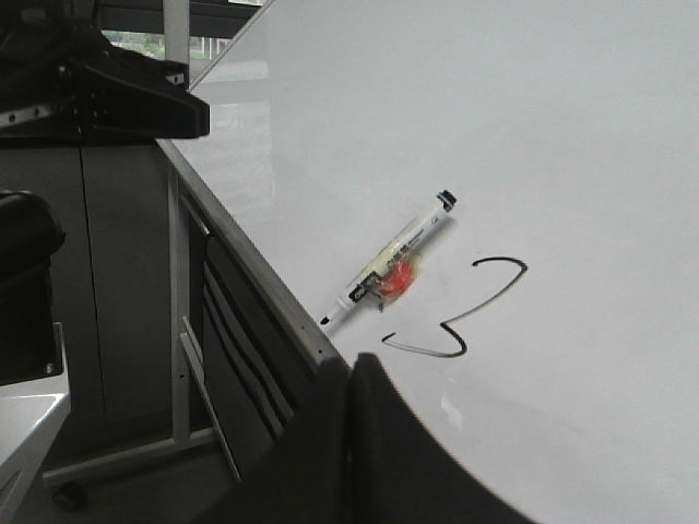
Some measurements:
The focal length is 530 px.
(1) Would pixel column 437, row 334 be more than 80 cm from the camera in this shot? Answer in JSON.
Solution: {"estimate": false}
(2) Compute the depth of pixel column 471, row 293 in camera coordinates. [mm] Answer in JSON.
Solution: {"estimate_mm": 360}
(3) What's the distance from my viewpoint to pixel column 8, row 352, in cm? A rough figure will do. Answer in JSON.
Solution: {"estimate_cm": 45}
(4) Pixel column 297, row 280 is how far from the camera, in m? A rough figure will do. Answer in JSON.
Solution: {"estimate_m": 0.48}
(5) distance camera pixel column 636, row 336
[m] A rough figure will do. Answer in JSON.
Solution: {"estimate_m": 0.29}
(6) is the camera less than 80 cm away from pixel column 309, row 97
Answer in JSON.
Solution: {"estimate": true}
